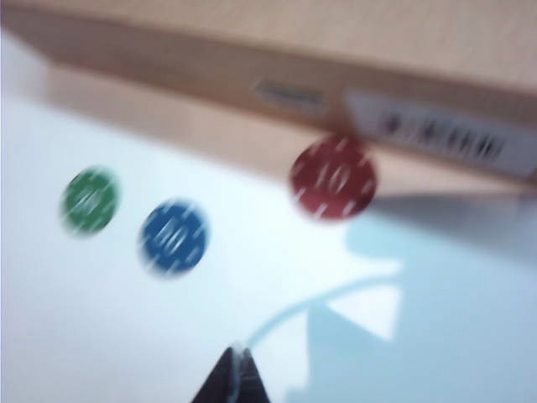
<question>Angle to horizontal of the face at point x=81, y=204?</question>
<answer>1°</answer>
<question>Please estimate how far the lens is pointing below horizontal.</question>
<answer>66°</answer>
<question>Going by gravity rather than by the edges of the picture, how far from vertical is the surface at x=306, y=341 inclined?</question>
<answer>90°</answer>
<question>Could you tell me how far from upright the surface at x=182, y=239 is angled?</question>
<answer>88°</answer>
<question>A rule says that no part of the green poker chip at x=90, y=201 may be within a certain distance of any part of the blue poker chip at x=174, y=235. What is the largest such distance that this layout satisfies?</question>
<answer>2 cm</answer>
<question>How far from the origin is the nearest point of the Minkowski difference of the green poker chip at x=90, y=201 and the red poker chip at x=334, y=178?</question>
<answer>10 cm</answer>
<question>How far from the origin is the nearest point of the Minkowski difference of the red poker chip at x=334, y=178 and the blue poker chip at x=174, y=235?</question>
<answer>5 cm</answer>
